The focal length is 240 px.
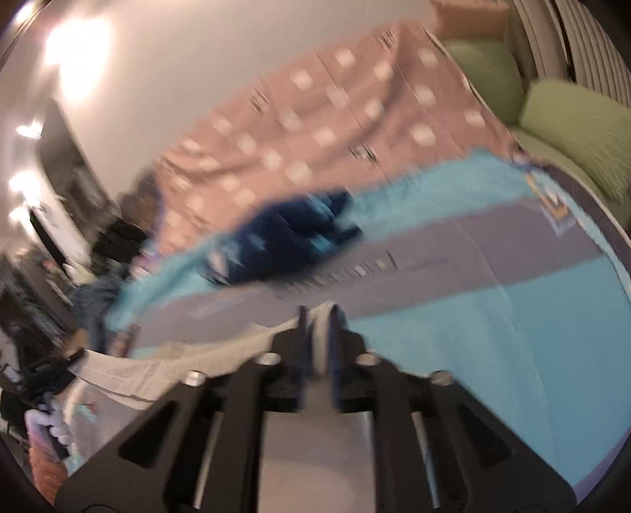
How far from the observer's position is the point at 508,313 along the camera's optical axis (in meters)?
0.178

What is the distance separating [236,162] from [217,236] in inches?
14.74

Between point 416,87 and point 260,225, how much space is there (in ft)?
2.468

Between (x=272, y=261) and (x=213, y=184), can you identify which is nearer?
(x=272, y=261)

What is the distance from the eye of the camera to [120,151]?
1.129 metres

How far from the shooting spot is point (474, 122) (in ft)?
1.822

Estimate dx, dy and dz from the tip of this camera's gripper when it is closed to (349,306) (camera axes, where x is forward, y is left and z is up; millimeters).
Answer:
(139, -37, -26)

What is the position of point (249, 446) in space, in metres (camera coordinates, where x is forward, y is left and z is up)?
(0.042, 0.016, -0.047)

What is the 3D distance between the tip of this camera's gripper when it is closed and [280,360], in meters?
0.052

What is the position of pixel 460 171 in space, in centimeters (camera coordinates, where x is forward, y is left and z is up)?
(45.2, -32.5, 17.8)

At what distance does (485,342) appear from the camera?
0.552 ft

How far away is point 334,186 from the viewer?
634mm

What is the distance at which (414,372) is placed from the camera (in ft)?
0.584

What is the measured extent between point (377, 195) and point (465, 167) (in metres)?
0.228

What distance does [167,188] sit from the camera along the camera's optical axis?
3.416 feet

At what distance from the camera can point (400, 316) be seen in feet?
0.751

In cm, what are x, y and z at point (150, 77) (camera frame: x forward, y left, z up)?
(84.7, 92.5, 96.7)

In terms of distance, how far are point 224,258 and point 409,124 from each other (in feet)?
2.158

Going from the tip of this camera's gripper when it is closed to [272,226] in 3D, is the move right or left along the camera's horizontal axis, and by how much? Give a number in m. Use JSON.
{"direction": "left", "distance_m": 0.059}

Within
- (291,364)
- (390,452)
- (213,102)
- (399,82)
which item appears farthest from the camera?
(213,102)

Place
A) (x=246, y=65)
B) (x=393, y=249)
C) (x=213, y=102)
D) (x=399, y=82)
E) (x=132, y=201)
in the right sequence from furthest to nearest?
(x=132, y=201) → (x=213, y=102) → (x=246, y=65) → (x=399, y=82) → (x=393, y=249)

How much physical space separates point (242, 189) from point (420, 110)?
2.186 ft

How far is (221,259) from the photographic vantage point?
0.443 meters

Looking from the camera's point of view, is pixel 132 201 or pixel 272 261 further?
pixel 132 201

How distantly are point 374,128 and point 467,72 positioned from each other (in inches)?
18.88

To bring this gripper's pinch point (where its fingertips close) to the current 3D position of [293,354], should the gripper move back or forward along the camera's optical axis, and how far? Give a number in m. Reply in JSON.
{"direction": "back", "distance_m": 0.045}
